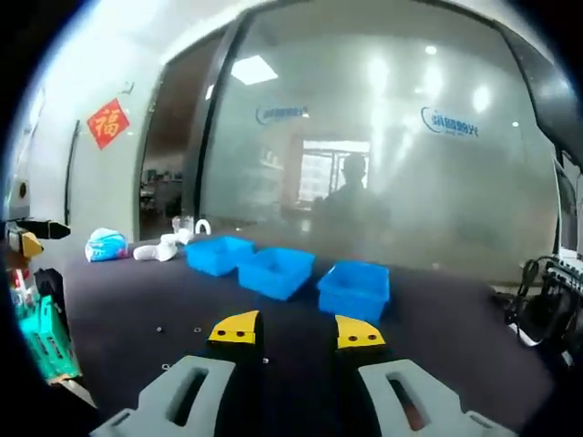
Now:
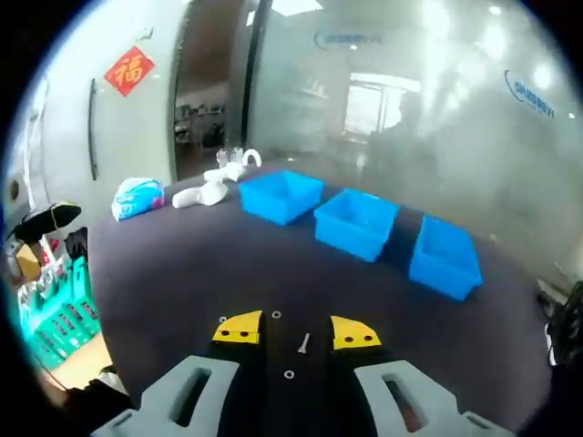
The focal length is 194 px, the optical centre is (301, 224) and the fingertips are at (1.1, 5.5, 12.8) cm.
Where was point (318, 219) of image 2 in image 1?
[239, 269]
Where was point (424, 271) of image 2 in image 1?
[331, 302]
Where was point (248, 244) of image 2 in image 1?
[187, 288]
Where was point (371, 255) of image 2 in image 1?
[284, 296]
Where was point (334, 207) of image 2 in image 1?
[258, 260]
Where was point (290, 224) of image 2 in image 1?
[222, 276]
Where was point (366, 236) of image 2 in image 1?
[281, 280]
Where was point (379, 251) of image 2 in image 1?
[291, 292]
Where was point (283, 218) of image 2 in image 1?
[216, 271]
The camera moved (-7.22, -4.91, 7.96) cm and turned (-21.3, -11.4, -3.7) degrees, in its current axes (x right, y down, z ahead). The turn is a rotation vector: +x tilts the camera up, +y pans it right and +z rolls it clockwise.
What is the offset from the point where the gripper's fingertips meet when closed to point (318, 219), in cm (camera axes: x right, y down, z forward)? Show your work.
Same point in image 1: (239, 269)
Lens distortion: too large to triangulate
Depth by eye ~ 30.6 cm
Right of the camera = (x - centre x) * depth / focal length = (318 - 301) * 30.6 / 194 = 2.7 cm
Down from the camera = (y - centre y) * depth / focal length = (219 - 224) * 30.6 / 194 = -0.8 cm
From the fingertips = (right, down, depth) - fingertips = (2.7, -0.8, 30.6) - (1.1, 5.5, 12.8) = (1.6, -6.3, 17.8) cm
Between the fingers? no
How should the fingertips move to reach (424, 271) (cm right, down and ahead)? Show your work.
Same point in image 1: (331, 302)
Lens distortion: too large to triangulate
Depth by eye ~ 23.6 cm
Right of the camera ~ 18.0 cm
Down from the camera ~ 6.9 cm
From the fingertips = (right, down, depth) - fingertips = (18.0, 6.9, 23.6) - (1.1, 5.5, 12.8) = (16.9, 1.4, 10.8) cm
Between the fingers? no
